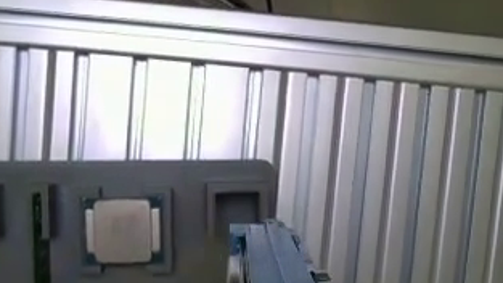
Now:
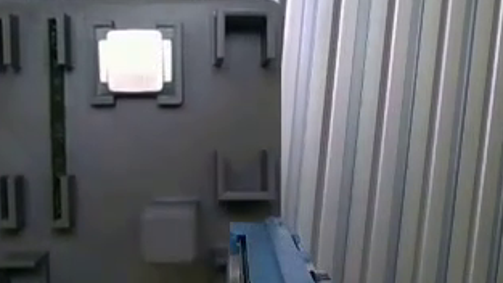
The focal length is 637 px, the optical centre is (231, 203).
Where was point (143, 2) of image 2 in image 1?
[132, 165]
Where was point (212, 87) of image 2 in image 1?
[203, 255]
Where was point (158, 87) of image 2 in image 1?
[146, 257]
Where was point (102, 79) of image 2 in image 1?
[89, 249]
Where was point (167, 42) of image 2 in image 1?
[156, 211]
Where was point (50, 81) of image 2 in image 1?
[35, 253]
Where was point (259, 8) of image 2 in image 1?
[252, 170]
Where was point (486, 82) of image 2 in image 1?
[487, 238]
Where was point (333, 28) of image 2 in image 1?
[329, 186]
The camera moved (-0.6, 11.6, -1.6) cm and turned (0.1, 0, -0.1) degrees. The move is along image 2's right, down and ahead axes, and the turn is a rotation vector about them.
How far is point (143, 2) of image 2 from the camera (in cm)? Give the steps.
Same point in image 1: (132, 165)
Lens distortion: small
Corrected for the turn = (132, 165) rotated by (-0.1, 0, 0.1) degrees = (132, 166)
Shift in y = 166 - 2 = 164 px
Pixels from centre = 166 - 203 = -37 px
Depth = (focal length * move down - pixels from centre * move ahead) / shift = (637 * 11.6 - (-37) * (-1.6)) / 164 = (7389.2 - 59.2) / 164 = 7330 / 164 = 44.7 cm
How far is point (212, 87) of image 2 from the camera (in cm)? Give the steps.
Same point in image 1: (203, 255)
Lens distortion: small
Corrected for the turn = (203, 255) rotated by (-0.1, 0, 0.1) degrees = (203, 256)
Shift in y = 256 - 87 = 169 px
Pixels from centre = 256 - 203 = 53 px
Depth = (focal length * move down - pixels from centre * move ahead) / shift = (637 * 11.6 - 53 * (-1.6)) / 169 = (7389.2 - (-84.8)) / 169 = 7474 / 169 = 44.2 cm
